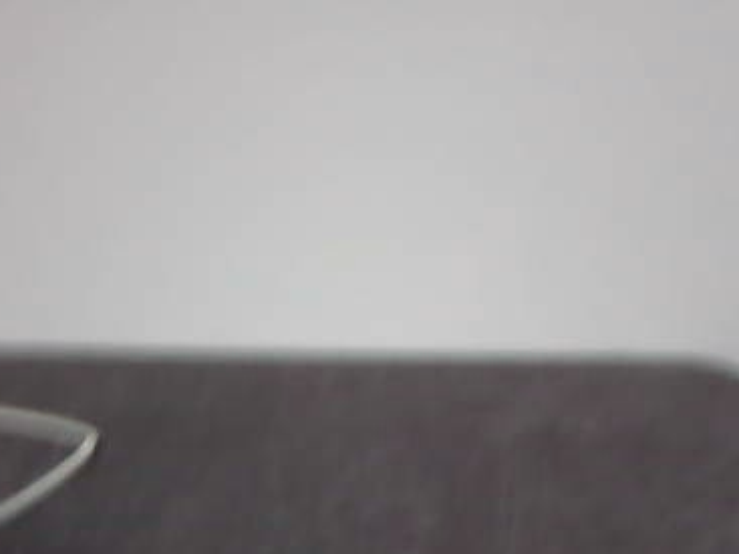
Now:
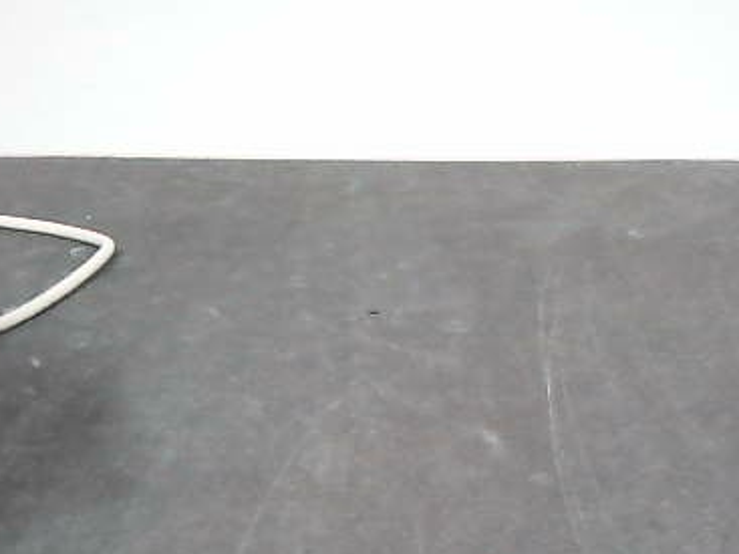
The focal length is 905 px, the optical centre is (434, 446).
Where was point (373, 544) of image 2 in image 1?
out of view
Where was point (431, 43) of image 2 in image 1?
[400, 252]
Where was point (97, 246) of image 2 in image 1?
[81, 437]
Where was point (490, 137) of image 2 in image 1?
[453, 334]
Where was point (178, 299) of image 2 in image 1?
[157, 493]
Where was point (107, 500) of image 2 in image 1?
out of view
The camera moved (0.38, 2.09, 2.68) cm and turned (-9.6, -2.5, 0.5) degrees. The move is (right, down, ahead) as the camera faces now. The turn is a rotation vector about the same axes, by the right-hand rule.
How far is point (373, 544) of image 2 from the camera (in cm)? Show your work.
Match in image 1: out of view, so can't triangulate
Estimated depth ≈ 32.8 cm
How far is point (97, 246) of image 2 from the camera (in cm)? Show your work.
Match in image 1: (81, 437)
Lens distortion: small
With the camera's turn undone = (81, 437) rotated by (9.6, 2.5, -0.5) degrees = (120, 288)
Parallax in y = 288 − 246 = 42 px
Pixels from centre = 288 − 446 = -158 px
Depth = (focal length × move down − pixels from centre × move ahead) ÷ parallax = (905 × 2.09 − (-158) × 2.68) ÷ 42 = (1891.45 − (-423.44)) ÷ 42 = 2314.89 ÷ 42 = 55.1 cm
